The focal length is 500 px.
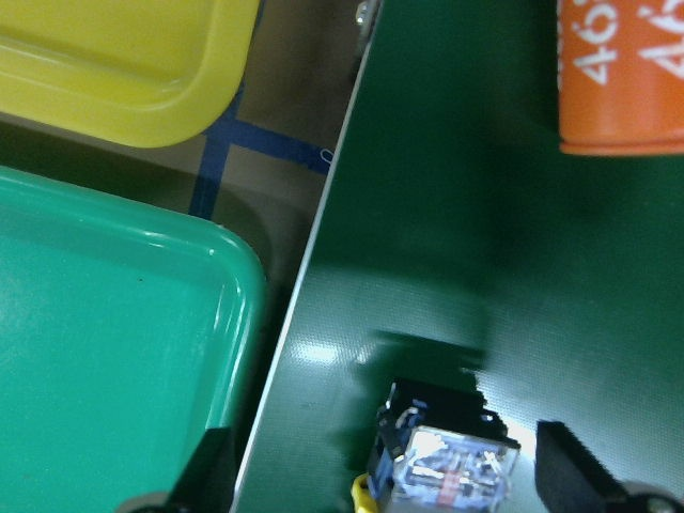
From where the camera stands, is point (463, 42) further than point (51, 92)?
No

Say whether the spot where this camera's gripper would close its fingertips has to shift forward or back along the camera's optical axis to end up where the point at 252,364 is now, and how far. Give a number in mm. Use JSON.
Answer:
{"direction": "forward", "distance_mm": 50}

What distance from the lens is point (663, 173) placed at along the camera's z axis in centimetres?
14.6

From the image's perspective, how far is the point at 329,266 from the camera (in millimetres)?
149

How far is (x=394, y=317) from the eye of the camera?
0.153 metres

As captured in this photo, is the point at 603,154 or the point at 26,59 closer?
the point at 603,154

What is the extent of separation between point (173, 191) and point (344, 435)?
0.122 m

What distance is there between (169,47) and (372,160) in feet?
0.358

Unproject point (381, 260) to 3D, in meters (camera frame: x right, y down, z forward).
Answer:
(0.011, 0.001, 0.149)

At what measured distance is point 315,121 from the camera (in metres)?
0.207

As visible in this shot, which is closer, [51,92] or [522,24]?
[522,24]

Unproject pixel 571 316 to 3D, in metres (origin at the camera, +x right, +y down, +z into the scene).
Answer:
(0.071, 0.019, 0.156)

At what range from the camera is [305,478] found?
0.543 feet

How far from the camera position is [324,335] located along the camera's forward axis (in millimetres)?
153

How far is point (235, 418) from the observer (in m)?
0.213

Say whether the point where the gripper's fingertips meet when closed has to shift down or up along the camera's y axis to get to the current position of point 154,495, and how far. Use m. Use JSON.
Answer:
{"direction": "down", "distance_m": 0.058}

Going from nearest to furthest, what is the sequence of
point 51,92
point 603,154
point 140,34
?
point 603,154
point 51,92
point 140,34

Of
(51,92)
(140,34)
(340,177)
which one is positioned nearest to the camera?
(340,177)

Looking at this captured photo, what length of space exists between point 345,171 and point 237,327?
8.8cm

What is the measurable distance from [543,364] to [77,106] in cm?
18.1

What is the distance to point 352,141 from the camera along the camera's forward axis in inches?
5.53

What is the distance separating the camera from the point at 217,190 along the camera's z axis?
0.693 ft

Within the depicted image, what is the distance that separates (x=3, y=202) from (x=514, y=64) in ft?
0.625

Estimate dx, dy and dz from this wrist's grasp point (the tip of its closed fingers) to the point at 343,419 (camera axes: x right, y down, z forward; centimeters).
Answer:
(-1.2, -0.5, 0.1)

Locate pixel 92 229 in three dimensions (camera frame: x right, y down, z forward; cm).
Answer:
(-10.5, -1.1, 20.6)

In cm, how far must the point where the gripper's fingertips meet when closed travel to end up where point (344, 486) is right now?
2.4
